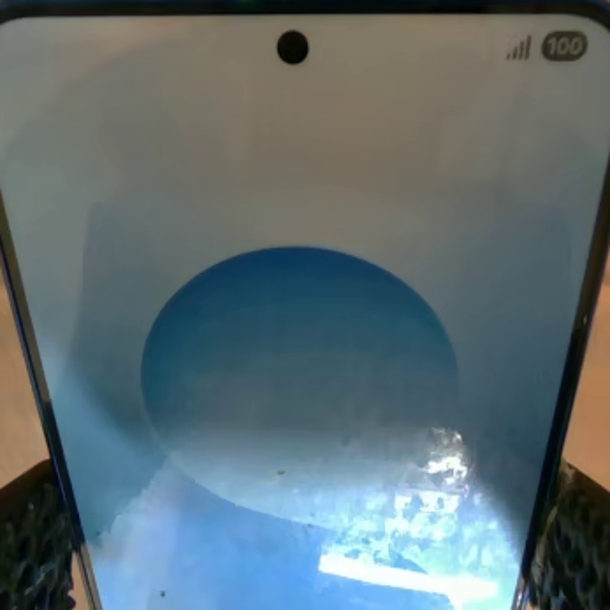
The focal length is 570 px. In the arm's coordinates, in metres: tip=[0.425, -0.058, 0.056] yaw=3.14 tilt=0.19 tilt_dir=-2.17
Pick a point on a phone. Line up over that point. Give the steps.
Phone: pixel (301, 176)
Where the gripper would land: (306, 496)
Error right in the image ≈ -0.002 m
Error up in the image ≈ 0.054 m
Image right, in the arm's axes = (cos(yaw), sin(yaw)) = (cos(3.14), sin(3.14)) = (-1.000, 0.002)
Image up, in the arm's axes = (-sin(yaw), cos(yaw)) = (-0.002, -1.000)
Move = error right × image right + error up × image up = -0.002 × (-1.000, 0.002) + 0.054 × (-0.002, -1.000) = (0.002, -0.054) m
Goal = tip + move = (0.425, -0.058) + (0.002, -0.054) = (0.427, -0.112) m
Length of the move = √(0.002² + (-0.054)²) = 0.054 m
Lined up before moving (within 0.02 m)? 0.054 ≥ 0.02, so no
